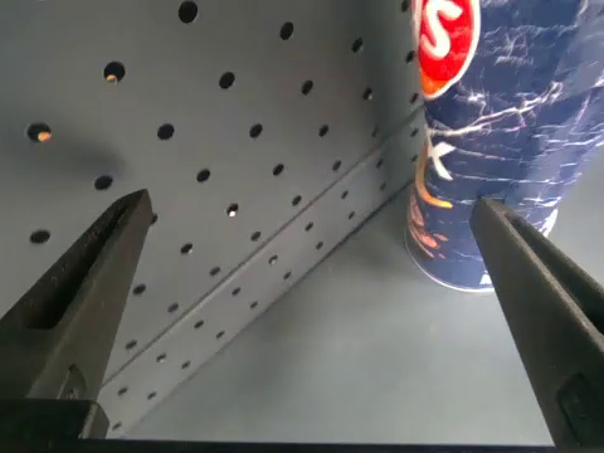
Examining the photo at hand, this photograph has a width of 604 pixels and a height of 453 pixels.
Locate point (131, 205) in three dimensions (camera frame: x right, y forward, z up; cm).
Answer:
(-4.8, 11.3, 0.6)

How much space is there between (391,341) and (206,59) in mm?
156

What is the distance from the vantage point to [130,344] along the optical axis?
17.9cm

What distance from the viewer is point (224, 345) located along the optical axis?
225mm

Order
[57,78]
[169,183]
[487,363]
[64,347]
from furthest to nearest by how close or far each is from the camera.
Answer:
[487,363] > [169,183] > [57,78] > [64,347]

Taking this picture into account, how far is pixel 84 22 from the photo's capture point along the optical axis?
3.70 inches

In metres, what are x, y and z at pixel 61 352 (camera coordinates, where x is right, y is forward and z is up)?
(-0.045, 0.073, -0.024)

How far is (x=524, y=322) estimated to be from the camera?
103mm

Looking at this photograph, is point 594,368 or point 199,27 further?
point 199,27

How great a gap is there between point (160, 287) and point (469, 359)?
0.479 feet

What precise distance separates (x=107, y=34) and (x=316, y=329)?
16.7 centimetres

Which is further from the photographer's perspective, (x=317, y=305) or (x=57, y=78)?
(x=317, y=305)

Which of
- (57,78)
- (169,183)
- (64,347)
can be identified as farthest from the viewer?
(169,183)

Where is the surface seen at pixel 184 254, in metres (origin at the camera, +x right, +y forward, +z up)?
(-0.048, 0.165, -0.012)

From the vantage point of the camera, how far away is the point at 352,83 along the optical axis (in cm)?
16.6

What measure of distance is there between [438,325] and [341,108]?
0.382ft

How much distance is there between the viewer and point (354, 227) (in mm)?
241

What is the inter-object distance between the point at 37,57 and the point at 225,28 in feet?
0.164

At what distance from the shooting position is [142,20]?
10.2 cm

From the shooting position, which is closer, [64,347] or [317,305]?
[64,347]

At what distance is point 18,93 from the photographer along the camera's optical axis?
94mm

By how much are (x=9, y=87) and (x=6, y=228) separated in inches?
1.64

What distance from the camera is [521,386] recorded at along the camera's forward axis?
0.619 ft
